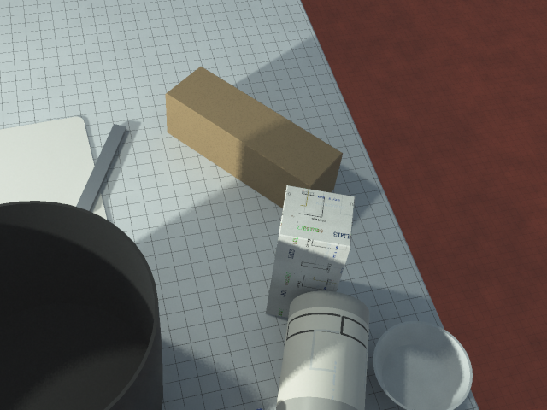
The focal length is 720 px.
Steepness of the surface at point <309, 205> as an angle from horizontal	0°
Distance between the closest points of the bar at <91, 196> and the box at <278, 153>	4.1 centimeters
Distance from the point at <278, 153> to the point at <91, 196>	18.2 centimeters
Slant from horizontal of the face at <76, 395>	0°
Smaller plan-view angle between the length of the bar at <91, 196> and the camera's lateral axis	79°
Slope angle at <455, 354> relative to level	66°
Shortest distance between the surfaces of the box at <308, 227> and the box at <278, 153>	5.6 centimeters
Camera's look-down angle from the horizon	53°
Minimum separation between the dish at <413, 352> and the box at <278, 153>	13.9 centimeters
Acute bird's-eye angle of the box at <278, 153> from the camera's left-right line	37°
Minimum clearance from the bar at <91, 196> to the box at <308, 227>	17.9 centimeters
